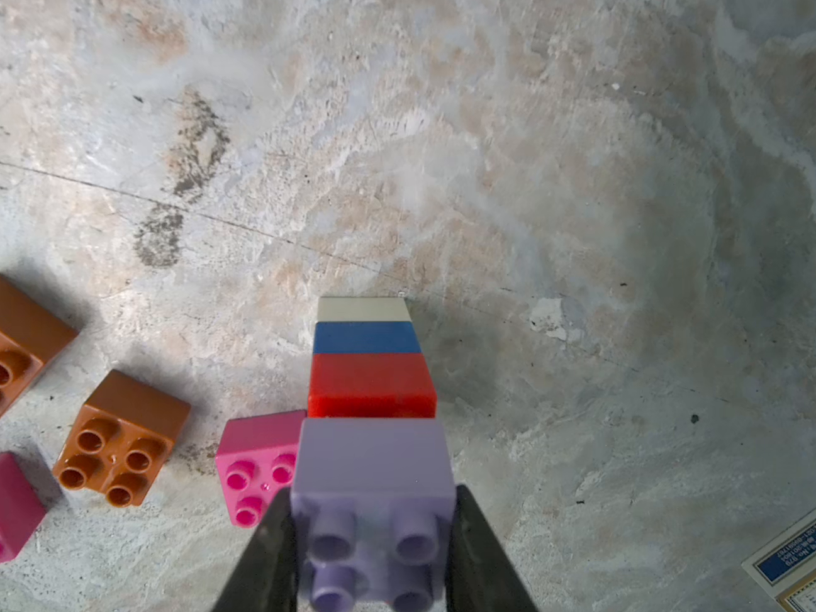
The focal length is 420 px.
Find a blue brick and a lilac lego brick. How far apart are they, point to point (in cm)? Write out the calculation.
Blue brick: pixel (338, 336), depth ≈ 13.1 cm
Lilac lego brick: pixel (372, 493), depth ≈ 8.1 cm
Difference across the image ≈ 2.2 cm
Depth difference = 13.1 - 8.1 = 5.0 cm
Distance = √(difference across the image² + depth difference²) = √(2.2² + 5.0²) = 5.5 cm
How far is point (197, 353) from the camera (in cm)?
15.7
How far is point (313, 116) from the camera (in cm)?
13.3
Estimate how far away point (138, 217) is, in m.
0.139
